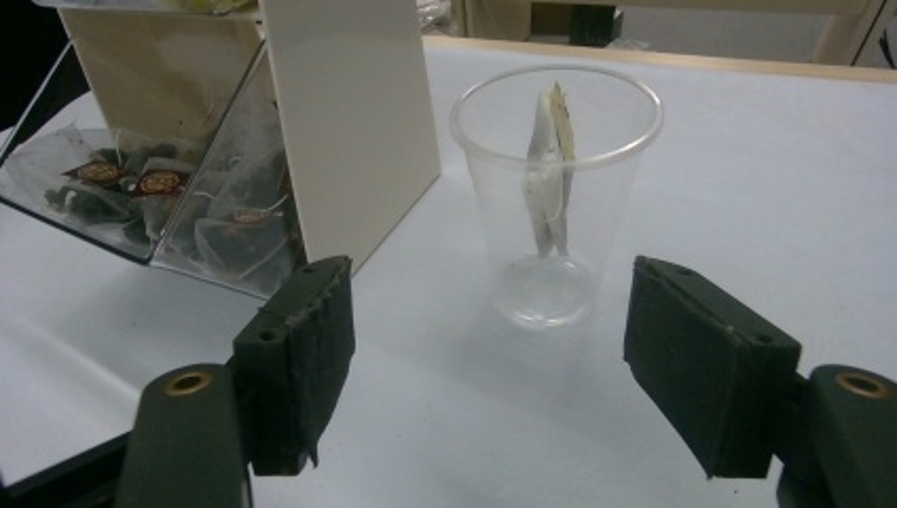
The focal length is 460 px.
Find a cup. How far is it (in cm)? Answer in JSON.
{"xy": [553, 193], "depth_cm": 14.1}
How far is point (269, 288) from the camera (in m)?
0.203
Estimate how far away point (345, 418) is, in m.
0.186
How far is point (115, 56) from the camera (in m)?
0.229
